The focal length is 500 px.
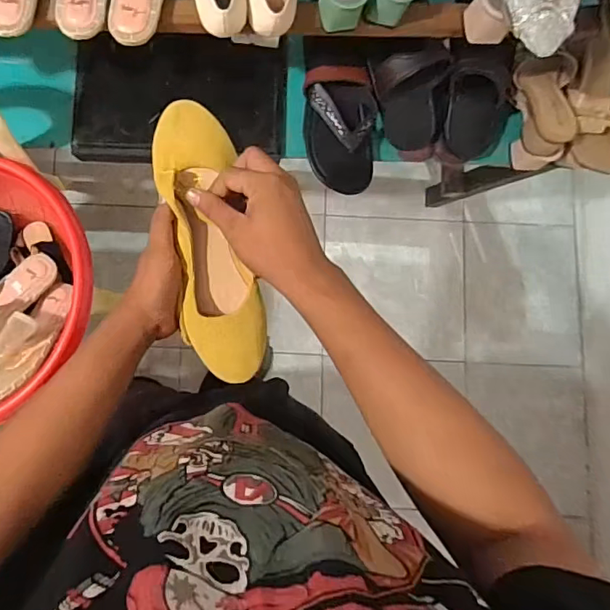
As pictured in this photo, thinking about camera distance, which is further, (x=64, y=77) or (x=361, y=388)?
(x=64, y=77)

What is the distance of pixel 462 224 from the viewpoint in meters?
1.531

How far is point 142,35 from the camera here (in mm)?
587

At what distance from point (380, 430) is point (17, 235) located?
77.7cm

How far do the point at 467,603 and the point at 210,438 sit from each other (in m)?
0.187

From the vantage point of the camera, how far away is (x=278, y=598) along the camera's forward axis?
0.275 meters

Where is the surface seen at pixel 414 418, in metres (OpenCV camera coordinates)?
(0.078, 0.083, 0.426)

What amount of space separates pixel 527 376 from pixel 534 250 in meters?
0.387

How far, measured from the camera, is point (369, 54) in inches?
31.27

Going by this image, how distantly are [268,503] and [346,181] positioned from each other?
61.7 centimetres

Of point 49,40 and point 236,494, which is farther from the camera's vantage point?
point 49,40

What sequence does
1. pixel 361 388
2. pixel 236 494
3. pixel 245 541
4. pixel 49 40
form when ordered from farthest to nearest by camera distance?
pixel 49 40, pixel 361 388, pixel 236 494, pixel 245 541

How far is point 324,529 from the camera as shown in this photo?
32.6 cm

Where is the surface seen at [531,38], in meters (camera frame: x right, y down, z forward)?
(0.248, -0.303, 0.591)

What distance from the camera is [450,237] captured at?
1.530m

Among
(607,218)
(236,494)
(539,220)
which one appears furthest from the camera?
(539,220)

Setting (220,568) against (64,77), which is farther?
(64,77)

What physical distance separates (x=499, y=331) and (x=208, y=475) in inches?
53.01

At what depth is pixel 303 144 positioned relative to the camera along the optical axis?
0.833 m

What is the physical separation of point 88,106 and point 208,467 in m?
0.679

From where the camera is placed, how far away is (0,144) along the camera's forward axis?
68.8 cm

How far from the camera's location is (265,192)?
0.424 metres

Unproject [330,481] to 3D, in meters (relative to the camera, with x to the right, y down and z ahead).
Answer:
(0.013, 0.122, 0.389)
